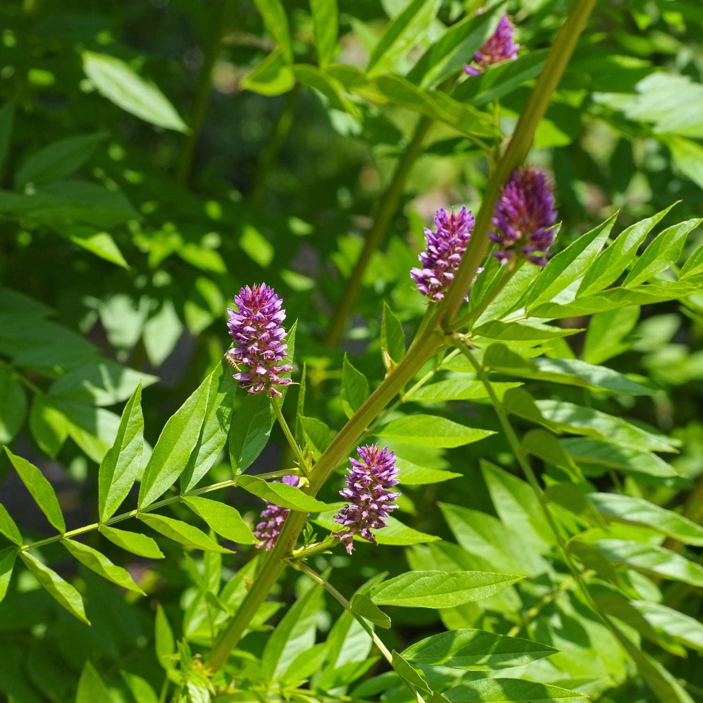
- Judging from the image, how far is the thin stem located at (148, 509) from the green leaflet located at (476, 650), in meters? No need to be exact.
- About 0.13 meters, straight-line.
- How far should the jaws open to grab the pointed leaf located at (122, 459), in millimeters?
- Best guess: 13 millimeters.
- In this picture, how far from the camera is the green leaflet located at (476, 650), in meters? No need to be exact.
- 0.43 meters or so.
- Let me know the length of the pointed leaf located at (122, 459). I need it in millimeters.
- 51 millimeters, roughly.
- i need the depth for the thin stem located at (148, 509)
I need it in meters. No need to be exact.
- Close to 0.43 meters.
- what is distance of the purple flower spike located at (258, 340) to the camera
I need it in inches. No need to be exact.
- The depth is 16 inches.
